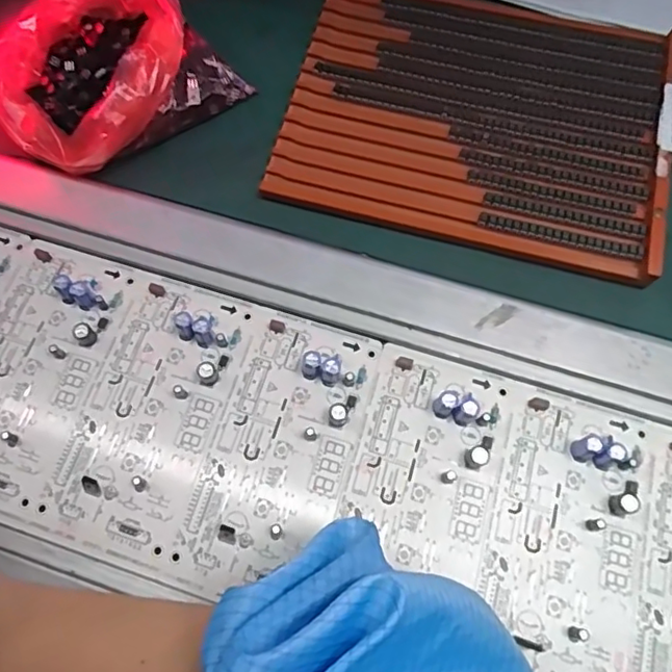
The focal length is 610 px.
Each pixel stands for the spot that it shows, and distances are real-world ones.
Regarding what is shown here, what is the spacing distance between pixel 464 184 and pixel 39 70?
11.39 inches

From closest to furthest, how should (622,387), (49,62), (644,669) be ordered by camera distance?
(644,669)
(622,387)
(49,62)

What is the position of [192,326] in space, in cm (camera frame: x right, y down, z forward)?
(-8.0, -0.6, 34.0)

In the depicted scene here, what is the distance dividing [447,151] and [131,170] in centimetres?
20.3

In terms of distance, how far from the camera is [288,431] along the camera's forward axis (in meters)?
0.341

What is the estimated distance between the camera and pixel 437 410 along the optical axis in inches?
13.65

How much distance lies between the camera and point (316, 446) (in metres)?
0.339

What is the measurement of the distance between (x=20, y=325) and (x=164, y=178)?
0.127 meters

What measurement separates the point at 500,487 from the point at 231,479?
144mm

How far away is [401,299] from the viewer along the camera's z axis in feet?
1.179

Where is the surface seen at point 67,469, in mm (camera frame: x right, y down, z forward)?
(-145, 72, 328)

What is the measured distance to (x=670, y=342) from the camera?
36.2 centimetres

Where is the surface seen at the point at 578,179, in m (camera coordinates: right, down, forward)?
(0.147, -0.096, 0.379)

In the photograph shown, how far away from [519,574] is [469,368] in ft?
0.355

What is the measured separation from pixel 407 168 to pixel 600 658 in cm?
28.2

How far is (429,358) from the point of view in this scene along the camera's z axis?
35.8cm

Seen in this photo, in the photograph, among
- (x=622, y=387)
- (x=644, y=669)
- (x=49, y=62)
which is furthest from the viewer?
(x=49, y=62)

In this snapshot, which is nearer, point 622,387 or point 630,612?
point 630,612

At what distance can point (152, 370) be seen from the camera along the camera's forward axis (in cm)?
34.8

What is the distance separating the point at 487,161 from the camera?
38.3 cm

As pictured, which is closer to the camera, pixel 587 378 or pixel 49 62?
pixel 587 378

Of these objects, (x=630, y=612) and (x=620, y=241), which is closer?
(x=630, y=612)

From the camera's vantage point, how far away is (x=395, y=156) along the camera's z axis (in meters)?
0.385
